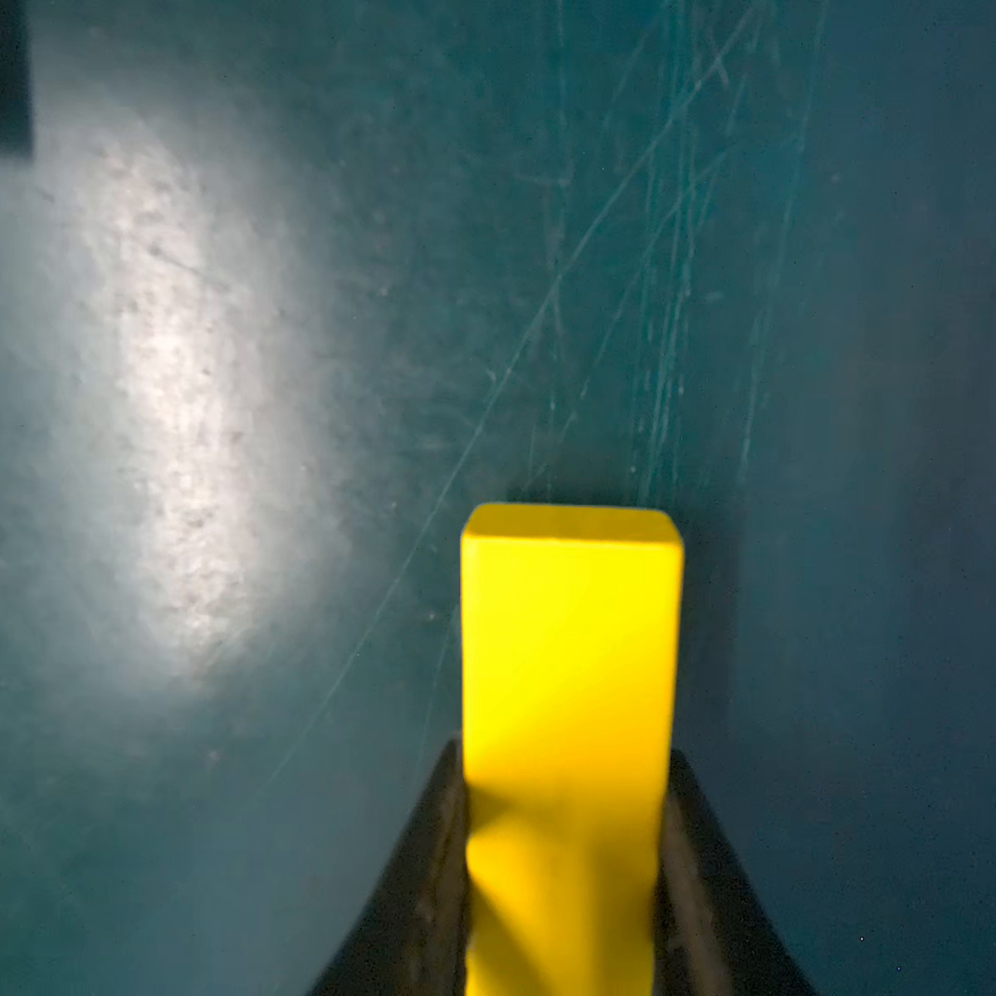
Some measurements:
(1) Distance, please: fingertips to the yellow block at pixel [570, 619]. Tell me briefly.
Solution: The yellow block at pixel [570, 619] is located 3.8 centimeters from the end effector's fingertips.
